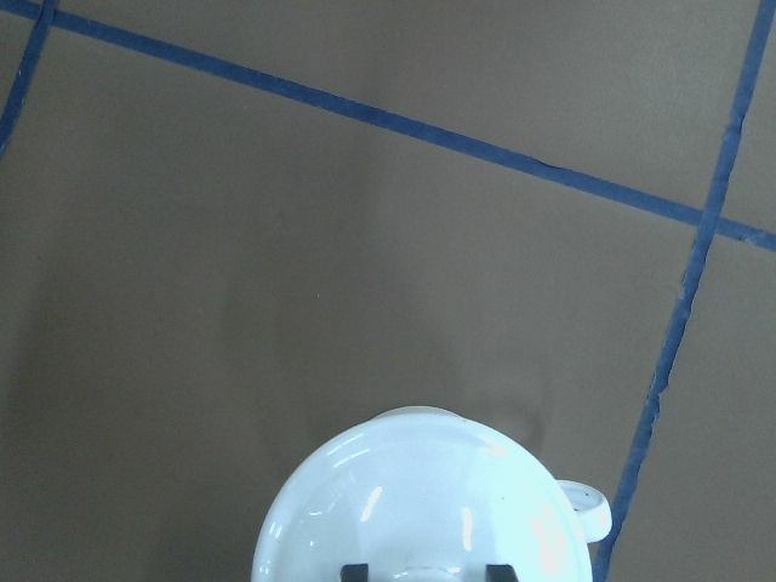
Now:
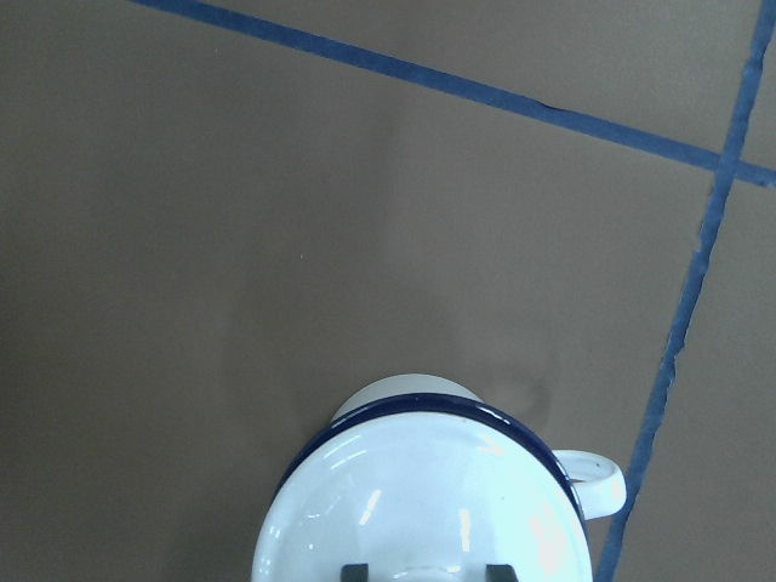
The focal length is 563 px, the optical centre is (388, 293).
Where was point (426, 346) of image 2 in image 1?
[431, 380]
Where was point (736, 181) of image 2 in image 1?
[717, 235]
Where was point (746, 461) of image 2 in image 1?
[724, 492]
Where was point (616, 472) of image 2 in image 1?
[603, 502]
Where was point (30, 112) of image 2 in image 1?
[73, 158]
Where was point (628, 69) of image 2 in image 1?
[619, 132]
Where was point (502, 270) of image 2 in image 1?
[502, 313]
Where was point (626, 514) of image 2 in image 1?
[613, 539]
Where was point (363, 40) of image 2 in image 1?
[379, 101]
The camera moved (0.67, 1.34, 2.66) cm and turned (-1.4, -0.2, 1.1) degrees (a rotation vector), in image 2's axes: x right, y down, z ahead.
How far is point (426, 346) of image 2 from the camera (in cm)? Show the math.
In image 1: (431, 380)
Lens distortion: small
Without the rotation = (431, 380) rotated by (1.4, 0.2, -1.1) degrees = (434, 365)
Disparity in y = 365 - 346 = 19 px
Pixels from centre = 365 - 293 = 72 px
Depth = (focal length · move down - pixels from centre · move ahead) / disparity = (563 · 1.34 - 72 · 2.66) / 19 = (754.42 - 191.52) / 19 = 562.9 / 19 = 29.6 cm
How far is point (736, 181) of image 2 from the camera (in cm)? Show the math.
In image 1: (717, 235)
Lens distortion: small
Without the rotation = (717, 235) rotated by (1.4, 0.2, -1.1) degrees = (719, 215)
Disparity in y = 215 - 181 = 34 px
Pixels from centre = 215 - 293 = -78 px
Depth = (focal length · move down - pixels from centre · move ahead) / disparity = (563 · 1.34 - (-78) · 2.66) / 34 = (754.42 - (-207.48)) / 34 = 961.9 / 34 = 28.3 cm
